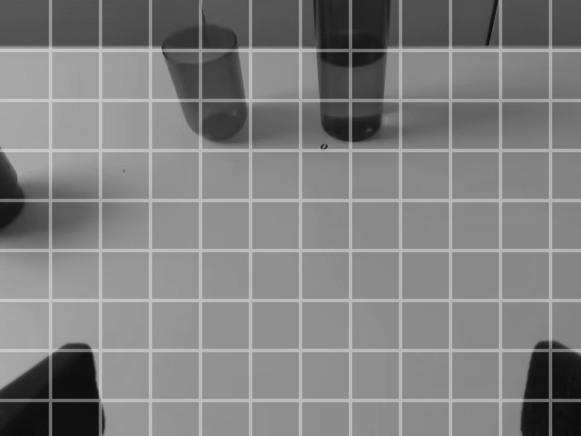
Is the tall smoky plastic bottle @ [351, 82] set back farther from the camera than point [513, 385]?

Yes

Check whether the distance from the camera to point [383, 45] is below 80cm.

Yes

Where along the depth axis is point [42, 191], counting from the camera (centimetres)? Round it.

52cm, roughly.

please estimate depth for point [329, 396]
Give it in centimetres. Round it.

Maybe 36cm.

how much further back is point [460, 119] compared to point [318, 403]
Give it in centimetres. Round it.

It's 19cm deeper.

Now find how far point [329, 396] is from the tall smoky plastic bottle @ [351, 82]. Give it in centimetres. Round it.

Close to 27cm.

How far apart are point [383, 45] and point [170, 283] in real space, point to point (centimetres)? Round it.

Approximately 27cm.

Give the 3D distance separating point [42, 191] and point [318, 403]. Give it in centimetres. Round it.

My estimate is 33cm.

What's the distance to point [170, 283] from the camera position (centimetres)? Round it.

Approximately 44cm.

